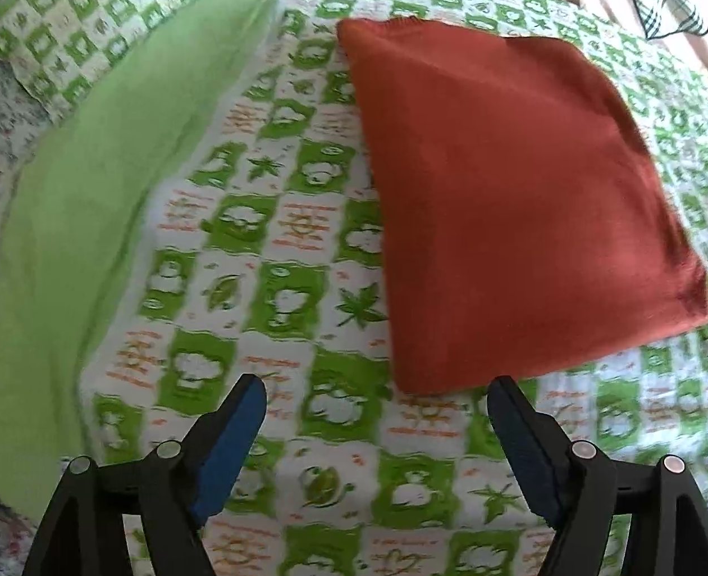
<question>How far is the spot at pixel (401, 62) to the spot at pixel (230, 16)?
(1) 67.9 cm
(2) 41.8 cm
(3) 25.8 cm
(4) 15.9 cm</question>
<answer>3</answer>
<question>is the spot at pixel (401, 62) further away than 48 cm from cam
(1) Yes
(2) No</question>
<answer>2</answer>
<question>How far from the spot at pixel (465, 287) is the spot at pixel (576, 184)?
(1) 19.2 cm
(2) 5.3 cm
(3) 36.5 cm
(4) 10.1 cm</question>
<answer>4</answer>
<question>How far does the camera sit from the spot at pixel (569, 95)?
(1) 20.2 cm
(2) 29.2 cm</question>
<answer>1</answer>
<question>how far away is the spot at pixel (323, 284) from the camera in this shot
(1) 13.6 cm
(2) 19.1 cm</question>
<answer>2</answer>
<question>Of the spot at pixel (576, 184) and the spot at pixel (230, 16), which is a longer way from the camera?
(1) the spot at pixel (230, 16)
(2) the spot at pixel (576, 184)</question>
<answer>1</answer>
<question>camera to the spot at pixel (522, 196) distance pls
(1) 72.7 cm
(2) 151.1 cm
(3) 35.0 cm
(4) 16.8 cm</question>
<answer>4</answer>
